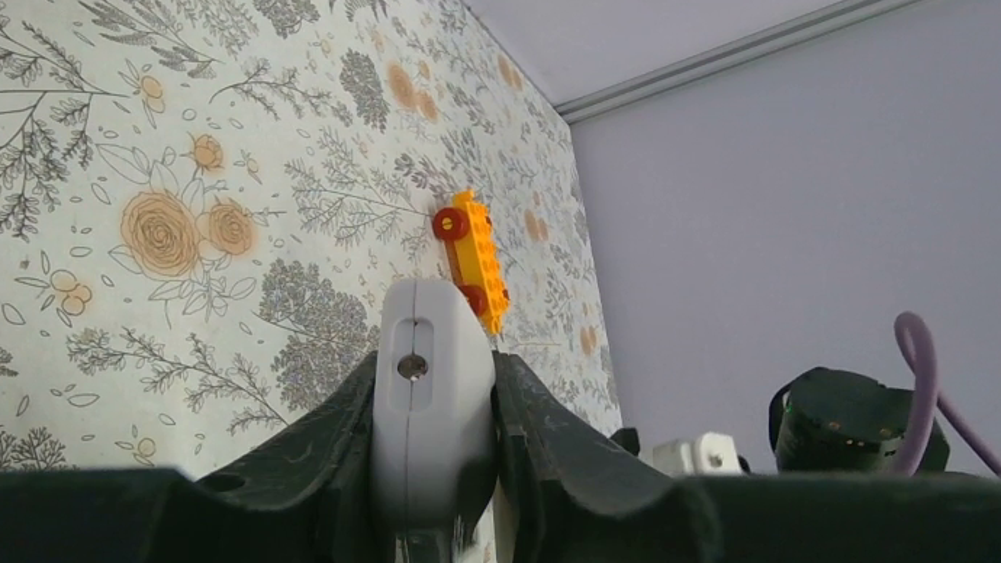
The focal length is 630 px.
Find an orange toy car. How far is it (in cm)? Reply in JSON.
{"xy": [462, 222], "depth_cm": 50.1}
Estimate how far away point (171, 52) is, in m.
0.305
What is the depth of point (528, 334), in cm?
63.7
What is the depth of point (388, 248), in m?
0.439
